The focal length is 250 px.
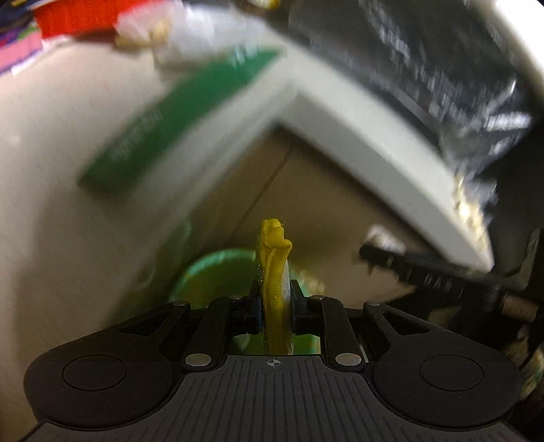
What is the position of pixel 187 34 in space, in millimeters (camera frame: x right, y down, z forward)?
(-77, -171, 172)

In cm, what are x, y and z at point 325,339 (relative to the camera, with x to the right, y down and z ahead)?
(1.6, 3.5, 7.0)

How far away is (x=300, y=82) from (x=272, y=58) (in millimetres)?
53

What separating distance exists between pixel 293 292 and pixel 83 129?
0.166m

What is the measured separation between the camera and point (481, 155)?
351mm

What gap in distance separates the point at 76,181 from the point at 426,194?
0.379 metres

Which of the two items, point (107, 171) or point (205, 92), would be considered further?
point (205, 92)

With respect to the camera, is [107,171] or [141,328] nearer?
[141,328]

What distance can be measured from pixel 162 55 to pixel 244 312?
0.814ft

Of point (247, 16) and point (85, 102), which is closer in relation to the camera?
point (85, 102)

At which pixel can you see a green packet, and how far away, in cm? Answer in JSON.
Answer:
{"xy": [177, 119], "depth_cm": 16.4}

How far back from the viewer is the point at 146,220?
125mm

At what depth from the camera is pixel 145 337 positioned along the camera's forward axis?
65 mm

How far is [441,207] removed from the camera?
0.305 metres

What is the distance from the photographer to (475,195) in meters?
0.381

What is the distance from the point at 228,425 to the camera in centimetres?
3.8

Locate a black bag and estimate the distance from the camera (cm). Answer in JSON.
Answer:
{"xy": [459, 85], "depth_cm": 28.2}

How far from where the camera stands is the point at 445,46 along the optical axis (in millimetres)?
249

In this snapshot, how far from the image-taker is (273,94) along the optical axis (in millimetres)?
232

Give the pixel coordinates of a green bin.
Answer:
(218, 275)
